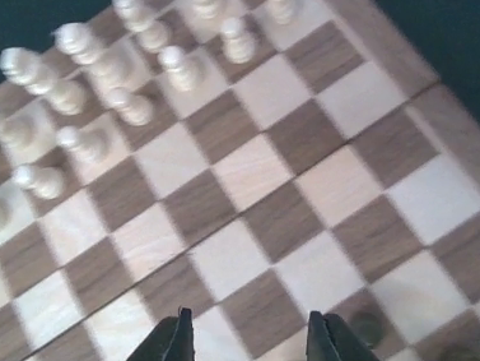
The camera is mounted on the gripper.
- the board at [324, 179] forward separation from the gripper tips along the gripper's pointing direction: 14 centimetres
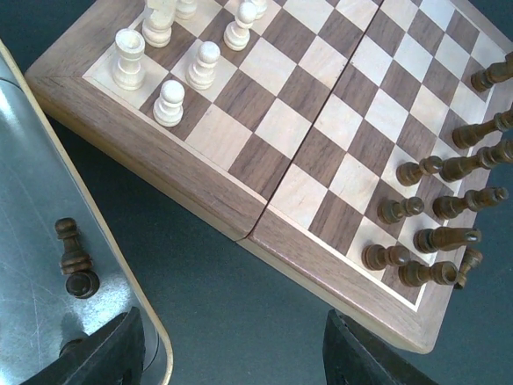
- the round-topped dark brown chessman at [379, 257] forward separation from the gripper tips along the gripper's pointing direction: 10 centimetres
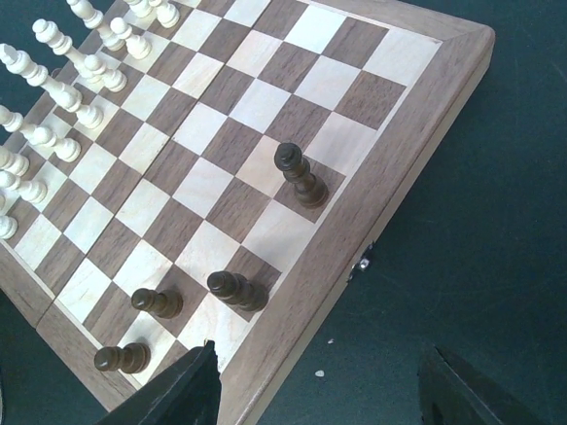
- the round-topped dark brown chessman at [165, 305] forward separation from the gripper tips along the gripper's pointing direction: 9 centimetres
